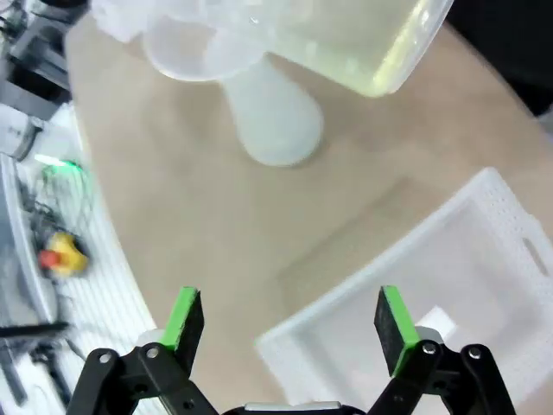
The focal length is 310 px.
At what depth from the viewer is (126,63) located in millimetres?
490

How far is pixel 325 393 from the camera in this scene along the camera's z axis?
32.7cm

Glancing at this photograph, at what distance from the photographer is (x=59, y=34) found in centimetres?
133.3

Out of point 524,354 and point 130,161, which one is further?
point 130,161

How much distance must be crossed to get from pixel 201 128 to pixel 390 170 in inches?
10.20

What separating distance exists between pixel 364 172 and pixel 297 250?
0.392ft

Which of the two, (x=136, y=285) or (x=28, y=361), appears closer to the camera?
(x=136, y=285)

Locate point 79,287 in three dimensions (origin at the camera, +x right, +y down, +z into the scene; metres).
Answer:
(-0.478, 0.177, 0.628)

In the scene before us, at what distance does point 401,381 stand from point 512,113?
39.8 cm

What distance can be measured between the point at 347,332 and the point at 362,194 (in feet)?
0.523

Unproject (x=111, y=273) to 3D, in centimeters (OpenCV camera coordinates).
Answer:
(-36.7, 13.1, 60.5)

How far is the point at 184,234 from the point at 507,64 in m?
0.513

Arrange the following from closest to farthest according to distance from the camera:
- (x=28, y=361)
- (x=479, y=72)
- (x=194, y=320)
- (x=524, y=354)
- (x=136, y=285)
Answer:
1. (x=194, y=320)
2. (x=524, y=354)
3. (x=479, y=72)
4. (x=136, y=285)
5. (x=28, y=361)

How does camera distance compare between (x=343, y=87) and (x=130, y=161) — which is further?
(x=130, y=161)

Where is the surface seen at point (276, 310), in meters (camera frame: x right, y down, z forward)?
(-0.005, 0.115, 0.359)

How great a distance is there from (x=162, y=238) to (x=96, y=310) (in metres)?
0.370

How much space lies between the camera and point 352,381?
0.321m

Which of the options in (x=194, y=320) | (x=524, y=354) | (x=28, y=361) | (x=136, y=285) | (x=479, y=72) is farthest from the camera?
(x=28, y=361)

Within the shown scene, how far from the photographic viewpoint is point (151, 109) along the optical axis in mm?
453

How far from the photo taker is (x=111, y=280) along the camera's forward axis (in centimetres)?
60.3

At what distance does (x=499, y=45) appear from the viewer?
321 millimetres

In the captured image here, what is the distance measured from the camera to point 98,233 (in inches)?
24.79

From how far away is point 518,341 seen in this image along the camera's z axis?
271 millimetres
